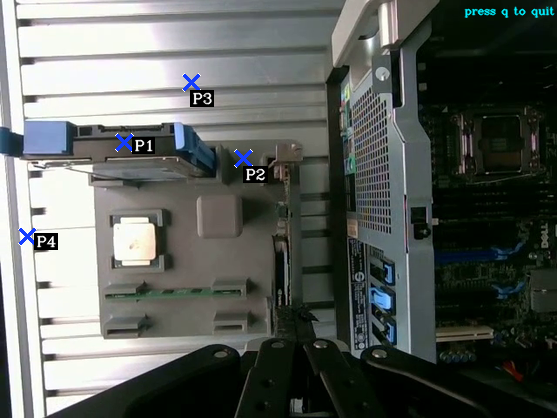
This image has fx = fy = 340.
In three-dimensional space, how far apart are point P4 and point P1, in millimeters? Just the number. 241
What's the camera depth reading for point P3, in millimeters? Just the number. 368
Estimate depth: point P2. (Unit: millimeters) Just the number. 366
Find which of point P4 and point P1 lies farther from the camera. point P4
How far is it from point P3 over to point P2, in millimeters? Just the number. 100
